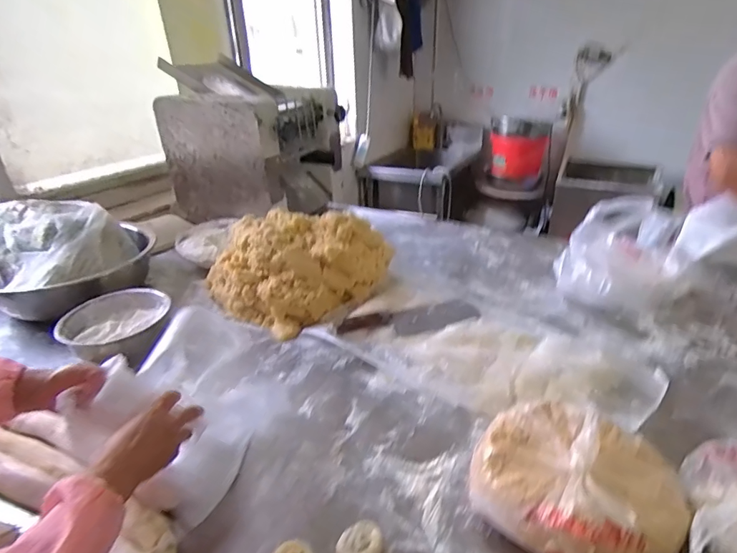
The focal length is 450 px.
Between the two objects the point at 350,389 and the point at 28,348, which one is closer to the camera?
the point at 350,389

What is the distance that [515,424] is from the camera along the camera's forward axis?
583 mm

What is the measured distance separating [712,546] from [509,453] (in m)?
0.22

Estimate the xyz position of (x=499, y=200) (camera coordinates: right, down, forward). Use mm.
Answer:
(762, -436, 2586)

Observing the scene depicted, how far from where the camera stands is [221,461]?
660mm

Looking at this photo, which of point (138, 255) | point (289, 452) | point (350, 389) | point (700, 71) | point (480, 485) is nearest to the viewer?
point (480, 485)

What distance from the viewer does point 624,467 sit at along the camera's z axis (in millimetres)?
501

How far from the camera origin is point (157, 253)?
129.4 centimetres

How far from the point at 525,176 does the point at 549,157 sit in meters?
0.19

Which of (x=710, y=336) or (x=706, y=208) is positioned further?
(x=706, y=208)

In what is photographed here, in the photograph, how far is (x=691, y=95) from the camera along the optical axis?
7.124 feet

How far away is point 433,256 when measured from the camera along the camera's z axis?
1264 millimetres

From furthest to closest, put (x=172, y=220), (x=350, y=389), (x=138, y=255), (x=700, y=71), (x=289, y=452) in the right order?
(x=700, y=71) → (x=172, y=220) → (x=138, y=255) → (x=350, y=389) → (x=289, y=452)

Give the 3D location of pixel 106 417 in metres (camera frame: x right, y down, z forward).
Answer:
(-0.334, 0.182, 0.596)

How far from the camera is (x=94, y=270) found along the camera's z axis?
3.278 ft

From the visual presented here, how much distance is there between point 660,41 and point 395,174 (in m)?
1.47

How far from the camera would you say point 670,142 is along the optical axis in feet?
7.38

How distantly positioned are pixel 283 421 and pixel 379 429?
0.15 meters

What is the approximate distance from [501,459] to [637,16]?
2571 mm

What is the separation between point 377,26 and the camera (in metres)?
2.17

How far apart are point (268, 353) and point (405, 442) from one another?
35.0 cm

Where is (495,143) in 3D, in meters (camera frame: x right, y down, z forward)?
(0.692, -0.718, 2.440)

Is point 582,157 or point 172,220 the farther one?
point 582,157
